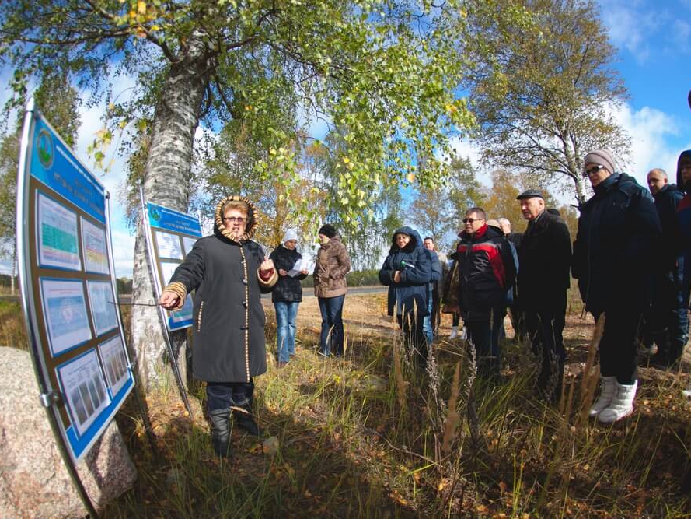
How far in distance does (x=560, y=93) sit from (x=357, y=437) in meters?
13.5

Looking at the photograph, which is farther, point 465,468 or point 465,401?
point 465,401

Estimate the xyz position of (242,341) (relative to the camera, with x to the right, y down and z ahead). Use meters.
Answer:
(-0.73, 0.58, 2.84)

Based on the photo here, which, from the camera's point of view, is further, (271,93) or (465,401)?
(271,93)

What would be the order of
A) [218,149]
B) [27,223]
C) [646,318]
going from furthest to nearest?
[218,149] > [646,318] > [27,223]

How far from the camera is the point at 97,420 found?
181cm

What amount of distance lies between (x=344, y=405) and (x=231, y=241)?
61.7 inches

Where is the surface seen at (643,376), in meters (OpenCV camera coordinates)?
(2.55, 1.01, 3.56)

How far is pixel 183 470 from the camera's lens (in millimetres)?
2420

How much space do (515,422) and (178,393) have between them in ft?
9.13

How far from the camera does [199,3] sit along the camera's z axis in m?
3.70

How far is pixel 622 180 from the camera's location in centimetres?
291

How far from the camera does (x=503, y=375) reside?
3.82 m

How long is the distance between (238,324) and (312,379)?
149 cm

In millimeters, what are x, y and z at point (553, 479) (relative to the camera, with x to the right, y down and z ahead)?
(1195, 1271, 2375)

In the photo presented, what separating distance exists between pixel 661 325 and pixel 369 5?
14.0 ft

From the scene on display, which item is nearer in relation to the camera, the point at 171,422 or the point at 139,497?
the point at 139,497

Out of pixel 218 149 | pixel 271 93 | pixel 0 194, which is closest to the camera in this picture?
pixel 271 93

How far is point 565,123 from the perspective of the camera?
13125mm

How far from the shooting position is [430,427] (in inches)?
101

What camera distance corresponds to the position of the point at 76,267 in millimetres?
1930

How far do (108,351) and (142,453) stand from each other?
99cm

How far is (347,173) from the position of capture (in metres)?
3.99
